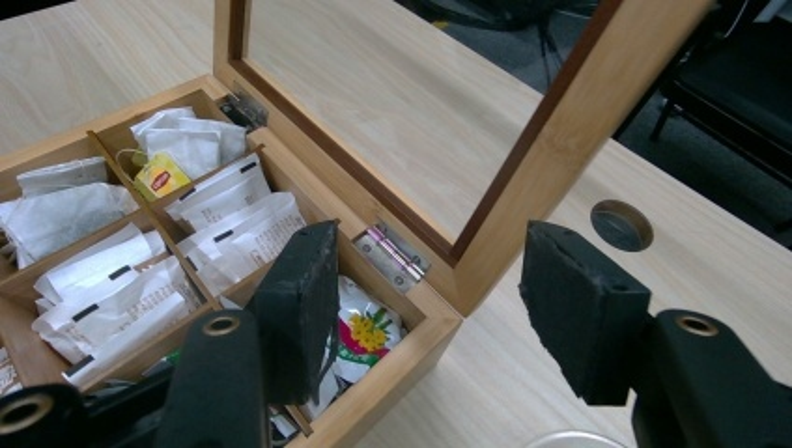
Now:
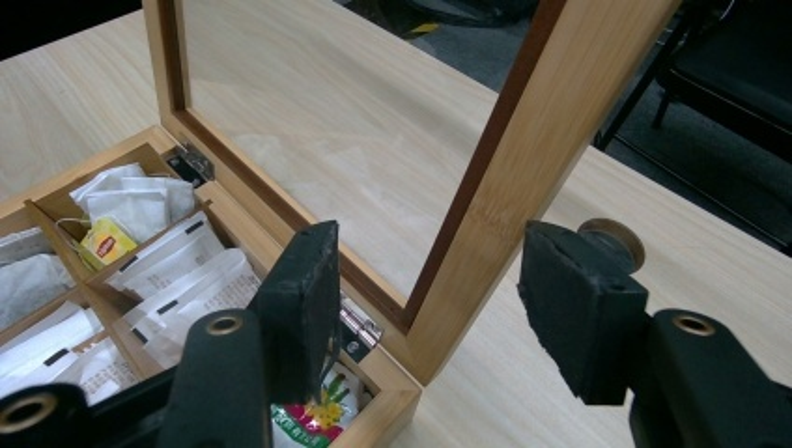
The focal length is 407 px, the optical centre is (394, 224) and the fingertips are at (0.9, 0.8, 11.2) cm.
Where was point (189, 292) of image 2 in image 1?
[242, 225]
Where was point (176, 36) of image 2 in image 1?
out of view
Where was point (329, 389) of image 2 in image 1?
[374, 318]
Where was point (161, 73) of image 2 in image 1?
[224, 21]
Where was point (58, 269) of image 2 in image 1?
[116, 198]
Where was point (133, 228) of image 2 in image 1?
[187, 166]
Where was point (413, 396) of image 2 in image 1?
[456, 324]
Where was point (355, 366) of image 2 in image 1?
[400, 299]
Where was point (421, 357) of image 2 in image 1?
[466, 288]
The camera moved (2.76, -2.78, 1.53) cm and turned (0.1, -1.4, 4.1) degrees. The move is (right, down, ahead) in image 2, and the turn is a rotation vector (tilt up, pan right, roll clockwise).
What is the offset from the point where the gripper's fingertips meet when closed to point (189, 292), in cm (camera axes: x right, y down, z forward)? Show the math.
Match in image 1: (242, 225)
Lens distortion: small
Without the rotation = (242, 225) rotated by (-0.1, 1.4, -4.1) degrees = (254, 236)
Disparity in x = 254 - 189 = 65 px
Pixels from centre = 254 - 394 = -140 px
Depth = (focal length * move right - pixels from centre * move ahead) / disparity = (407 * 2.76 - (-140) * 1.53) / 65 = (1123.32 - (-214.2)) / 65 = 1337.52 / 65 = 20.6 cm
Right of the camera = (x - centre x) * depth / focal length = (189 - 394) * 20.6 / 407 = -10.4 cm
Down from the camera = (y - centre y) * depth / focal length = (292 - 224) * 20.6 / 407 = 3.4 cm
From the fingertips = (right, down, depth) - fingertips = (-10.4, 3.4, 20.6) - (0.9, 0.8, 11.2) = (-11.3, 2.6, 9.4) cm
Between the fingers? no
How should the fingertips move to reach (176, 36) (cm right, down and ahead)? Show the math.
Match in image 1: out of view, so can't triangulate
Depth by eye ≈ 21.2 cm
Right of the camera ≈ -11.5 cm
Down from the camera ≈ -10.0 cm
From the fingertips = (right, down, depth) - fingertips = (-11.5, -10.0, 21.2) - (0.9, 0.8, 11.2) = (-12.4, -10.8, 10.0) cm
Between the fingers? no
